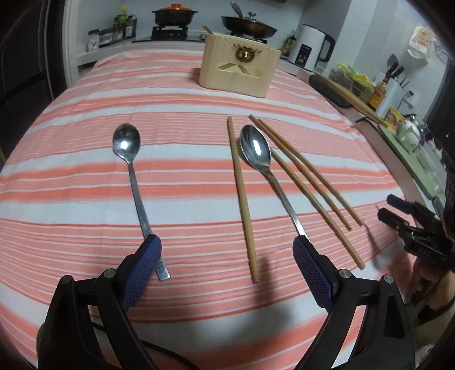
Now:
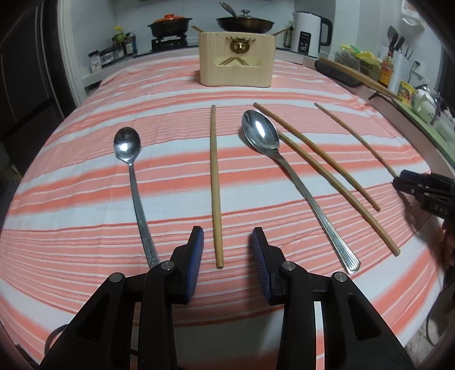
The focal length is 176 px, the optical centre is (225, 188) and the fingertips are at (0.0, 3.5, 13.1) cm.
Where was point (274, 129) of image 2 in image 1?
[267, 146]
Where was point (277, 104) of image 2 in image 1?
[270, 118]
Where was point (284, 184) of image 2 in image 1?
[272, 200]
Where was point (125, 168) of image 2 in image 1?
[124, 166]
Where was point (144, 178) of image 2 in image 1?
[144, 180]
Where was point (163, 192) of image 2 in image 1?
[164, 197]
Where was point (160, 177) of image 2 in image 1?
[161, 181]
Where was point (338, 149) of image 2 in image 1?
[321, 170]
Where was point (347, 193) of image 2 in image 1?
[324, 213]
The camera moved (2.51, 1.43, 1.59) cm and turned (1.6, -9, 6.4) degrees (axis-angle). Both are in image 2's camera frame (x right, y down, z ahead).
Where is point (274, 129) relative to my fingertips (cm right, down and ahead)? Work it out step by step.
Same point in image 1: (267, 146)
Lens distortion: small
Without the rotation = (267, 146) rotated by (-1.6, 9, -6.4) degrees = (292, 143)
Shift in x = 292 − 274 = 18 px
Pixels from centre = 292 − 225 = 67 px
Depth = (focal length × move right − pixels from centre × move ahead) / shift = (176 × 2.51 − 67 × 1.59) / 18 = (441.76 − 106.53) / 18 = 335.23 / 18 = 18.6 cm
Right of the camera ≈ 5.5 cm
Down from the camera ≈ -6.7 cm
From the fingertips = (right, down, depth) − fingertips = (5.5, -6.7, 18.6) − (0.0, 3.5, 13.1) = (5.5, -10.2, 5.5) cm
If I closed now, would that point be between the fingertips? no
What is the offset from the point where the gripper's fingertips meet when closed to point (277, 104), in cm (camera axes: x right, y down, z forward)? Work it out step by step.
Same point in image 1: (270, 118)
Lens distortion: too large to triangulate
Depth by eye ≈ 27.1 cm
Right of the camera ≈ 8.9 cm
Down from the camera ≈ -14.6 cm
From the fingertips = (right, down, depth) − fingertips = (8.9, -14.6, 27.1) − (0.0, 3.5, 13.1) = (8.9, -18.1, 14.0) cm
If I closed now, would that point be between the fingertips? no
